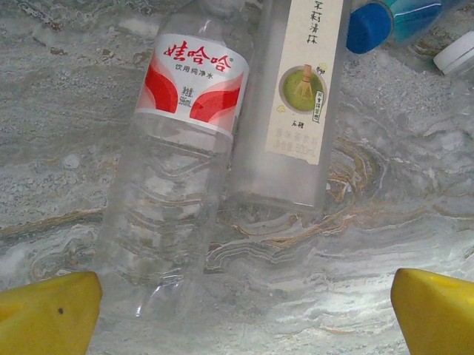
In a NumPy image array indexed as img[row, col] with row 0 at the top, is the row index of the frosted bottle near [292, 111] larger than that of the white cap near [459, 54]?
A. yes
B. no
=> A.
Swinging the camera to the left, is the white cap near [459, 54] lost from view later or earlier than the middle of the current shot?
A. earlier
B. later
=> A.
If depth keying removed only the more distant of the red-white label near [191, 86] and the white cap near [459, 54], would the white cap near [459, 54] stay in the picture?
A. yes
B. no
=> B.
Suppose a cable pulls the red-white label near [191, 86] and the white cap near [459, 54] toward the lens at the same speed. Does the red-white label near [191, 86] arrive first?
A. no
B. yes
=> B.
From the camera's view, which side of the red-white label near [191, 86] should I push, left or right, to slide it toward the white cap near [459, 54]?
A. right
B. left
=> B.
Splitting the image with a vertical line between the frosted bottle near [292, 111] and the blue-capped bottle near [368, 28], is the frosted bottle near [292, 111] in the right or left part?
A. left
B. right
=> A.
